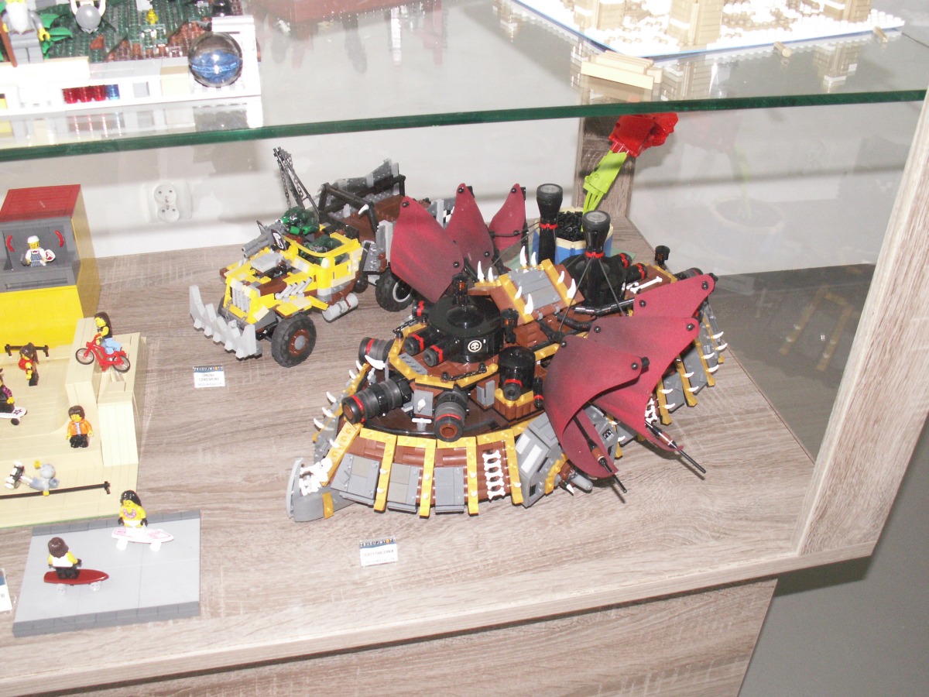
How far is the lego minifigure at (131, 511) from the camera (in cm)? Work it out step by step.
Edge pixels: (132, 490), (132, 527)
Real size ≈ 3.2 cm
Apparent size = 527 - 490 = 37 px
Focal length ≈ 940 px
Distance = focal length · real size / apparent size = 940 · 3.2 / 37 = 81.3 cm
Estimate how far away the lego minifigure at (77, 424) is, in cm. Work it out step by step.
Edge pixels: (79, 405), (79, 448)
Real size ≈ 4.2 cm
Apparent size = 448 - 405 = 43 px
Distance = focal length · real size / apparent size = 940 · 4.2 / 43 = 91.8 cm
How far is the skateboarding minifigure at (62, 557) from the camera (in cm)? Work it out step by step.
Edge pixels: (47, 543), (77, 577)
Real size ≈ 3.7 cm
Apparent size = √((77 - 47)² + (577 - 543)²) = 45 px
Distance = focal length · real size / apparent size = 940 · 3.7 / 45 = 77.3 cm
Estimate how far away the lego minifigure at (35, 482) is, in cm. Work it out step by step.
Edge pixels: (8, 475), (59, 483)
Real size ≈ 4.7 cm
Apparent size = √((59 - 8)² + (483 - 475)²) = 52 px
Distance = focal length · real size / apparent size = 940 · 4.7 / 52 = 85.0 cm
